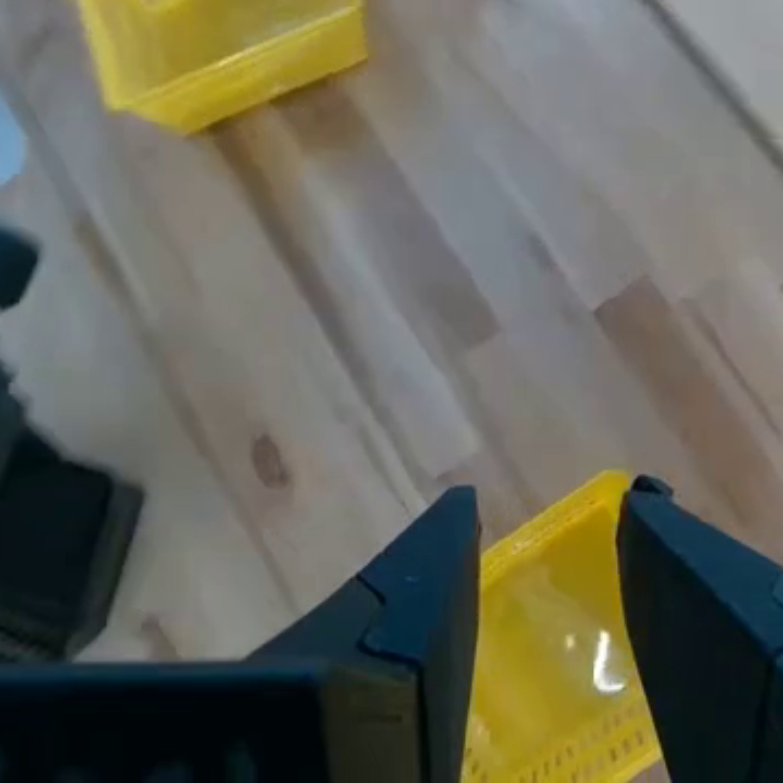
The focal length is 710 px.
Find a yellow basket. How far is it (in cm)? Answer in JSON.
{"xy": [277, 53], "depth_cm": 39.0}
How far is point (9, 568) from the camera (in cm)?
34.8
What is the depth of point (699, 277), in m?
0.39
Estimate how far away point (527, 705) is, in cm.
36.5
